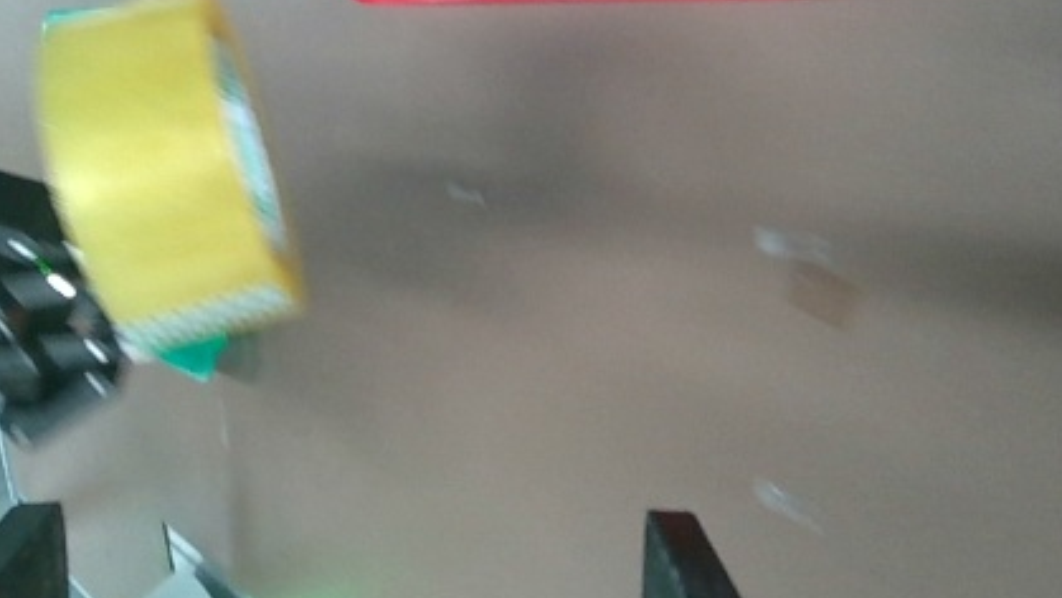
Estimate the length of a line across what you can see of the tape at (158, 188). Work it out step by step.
Real size ≈ 6.2 cm
Edge pixels: (58, 214), (267, 154)
Size in the image = sqrt((267 - 58)^2 + (214 - 154)^2) = 217 px
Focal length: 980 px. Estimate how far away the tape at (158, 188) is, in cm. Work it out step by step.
Depth = focal length * real size / size in the image = 980 * 6.2 / 217 = 28.0 cm
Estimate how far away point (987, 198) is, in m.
0.368
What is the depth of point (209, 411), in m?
0.942
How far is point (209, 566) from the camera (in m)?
1.036
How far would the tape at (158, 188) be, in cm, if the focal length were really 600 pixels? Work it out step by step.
Depth = focal length * real size / size in the image = 600 * 6.2 / 217 = 17.1 cm
